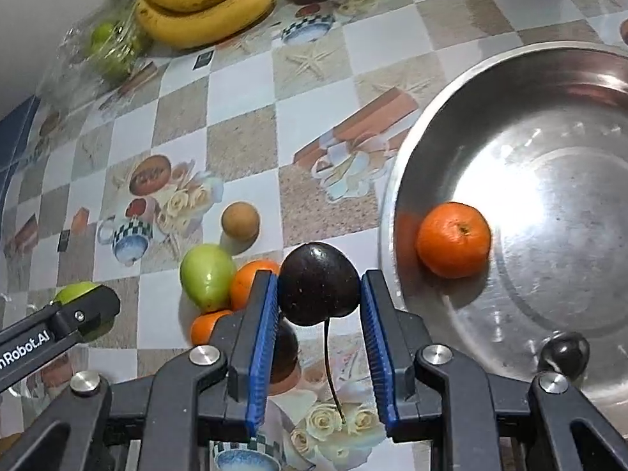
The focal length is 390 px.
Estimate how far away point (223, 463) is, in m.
0.202
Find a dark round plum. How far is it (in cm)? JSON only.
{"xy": [319, 284], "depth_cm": 11.8}
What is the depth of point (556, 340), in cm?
15.7
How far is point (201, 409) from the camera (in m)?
0.064
